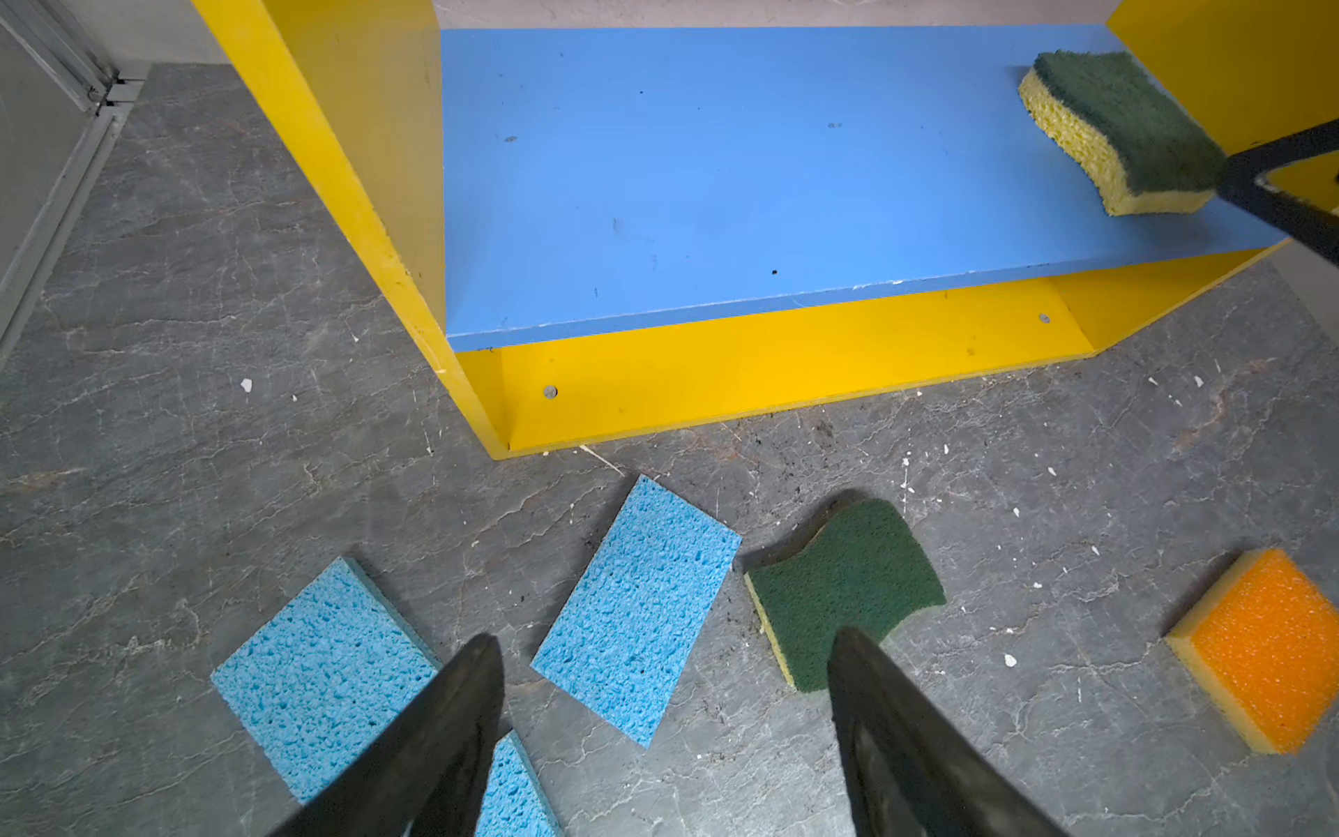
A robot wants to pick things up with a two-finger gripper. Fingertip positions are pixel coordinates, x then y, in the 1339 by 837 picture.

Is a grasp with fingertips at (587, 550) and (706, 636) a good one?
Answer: Yes

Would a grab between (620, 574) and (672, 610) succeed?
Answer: No

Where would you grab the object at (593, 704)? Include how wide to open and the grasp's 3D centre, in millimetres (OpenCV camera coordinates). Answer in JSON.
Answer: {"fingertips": [[581, 557], [706, 641]], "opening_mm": 90, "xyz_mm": [-16, 114, 289]}

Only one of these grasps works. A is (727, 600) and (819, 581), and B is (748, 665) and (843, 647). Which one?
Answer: B

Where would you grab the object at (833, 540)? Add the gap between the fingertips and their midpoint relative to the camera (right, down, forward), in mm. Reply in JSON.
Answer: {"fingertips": [[798, 518], [876, 661]], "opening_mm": 90, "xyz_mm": [108, 112, 302]}

